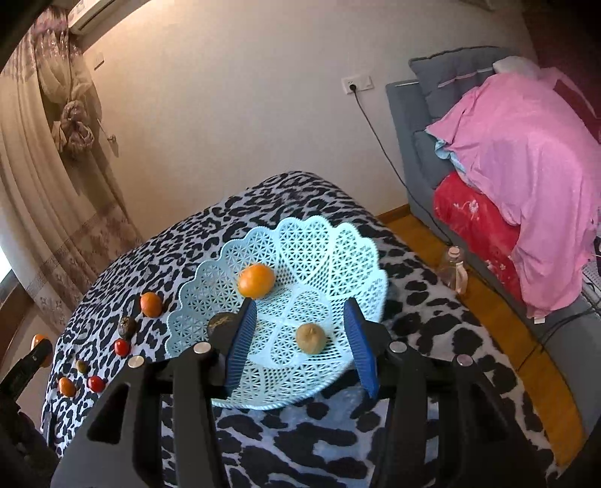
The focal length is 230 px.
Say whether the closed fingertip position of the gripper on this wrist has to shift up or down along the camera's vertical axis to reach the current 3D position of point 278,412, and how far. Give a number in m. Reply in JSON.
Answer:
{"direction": "down", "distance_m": 0.102}

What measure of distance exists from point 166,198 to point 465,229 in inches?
62.42

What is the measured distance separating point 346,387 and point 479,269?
1068 mm

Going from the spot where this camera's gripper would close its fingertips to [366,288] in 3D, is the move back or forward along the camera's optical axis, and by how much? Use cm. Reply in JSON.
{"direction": "forward", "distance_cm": 6.5}

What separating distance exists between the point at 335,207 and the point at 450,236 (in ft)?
3.224

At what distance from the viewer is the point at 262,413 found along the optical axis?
0.517 feet

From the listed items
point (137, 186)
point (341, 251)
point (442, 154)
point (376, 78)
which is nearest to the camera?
point (341, 251)

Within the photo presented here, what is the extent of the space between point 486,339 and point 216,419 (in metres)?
0.250

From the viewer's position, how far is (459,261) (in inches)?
31.53

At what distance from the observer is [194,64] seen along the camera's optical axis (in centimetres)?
82.4

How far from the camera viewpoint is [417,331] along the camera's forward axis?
0.566ft

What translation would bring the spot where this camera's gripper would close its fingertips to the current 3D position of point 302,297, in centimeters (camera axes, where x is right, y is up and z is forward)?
(0.4, -1.9, 11.9)

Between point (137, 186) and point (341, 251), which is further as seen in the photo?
point (137, 186)

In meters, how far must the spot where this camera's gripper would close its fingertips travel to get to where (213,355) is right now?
0.066

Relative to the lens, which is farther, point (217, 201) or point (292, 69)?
point (217, 201)

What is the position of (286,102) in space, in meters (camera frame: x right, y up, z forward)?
(-0.058, 0.740, 1.026)

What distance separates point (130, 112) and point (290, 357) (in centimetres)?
141.9

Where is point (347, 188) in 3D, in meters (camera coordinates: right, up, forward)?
(0.295, 0.340, 1.314)

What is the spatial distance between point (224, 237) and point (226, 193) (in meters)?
0.892

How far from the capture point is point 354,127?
113.4 centimetres

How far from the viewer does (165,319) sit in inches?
11.53

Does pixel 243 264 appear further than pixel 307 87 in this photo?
No

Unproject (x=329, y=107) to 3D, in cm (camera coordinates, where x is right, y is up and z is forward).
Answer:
(17.1, 74.0, 106.6)

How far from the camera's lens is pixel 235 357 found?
7.6 centimetres

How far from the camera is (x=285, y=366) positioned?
0.621 feet

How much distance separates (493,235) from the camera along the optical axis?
0.685 m

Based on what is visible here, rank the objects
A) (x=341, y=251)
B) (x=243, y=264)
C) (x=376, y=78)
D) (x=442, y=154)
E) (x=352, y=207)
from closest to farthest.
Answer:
(x=341, y=251)
(x=243, y=264)
(x=352, y=207)
(x=442, y=154)
(x=376, y=78)
